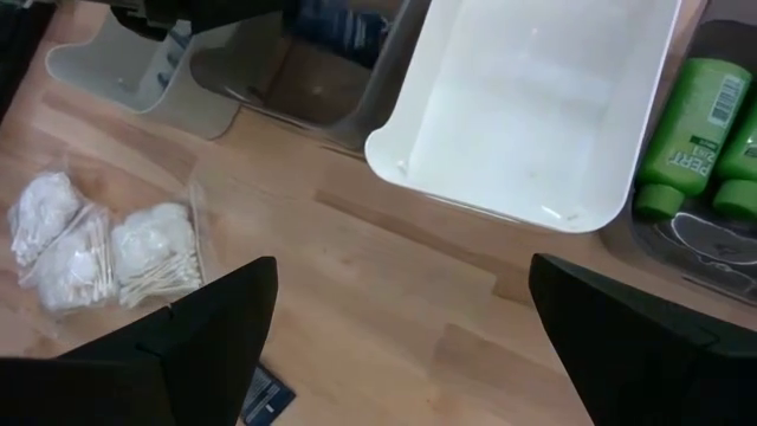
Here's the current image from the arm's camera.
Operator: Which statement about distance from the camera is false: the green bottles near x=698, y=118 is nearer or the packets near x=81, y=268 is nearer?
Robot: the packets is nearer
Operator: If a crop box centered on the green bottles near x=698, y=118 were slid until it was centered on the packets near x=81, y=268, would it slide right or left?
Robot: left
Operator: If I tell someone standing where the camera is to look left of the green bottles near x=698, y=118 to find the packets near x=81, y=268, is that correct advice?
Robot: yes
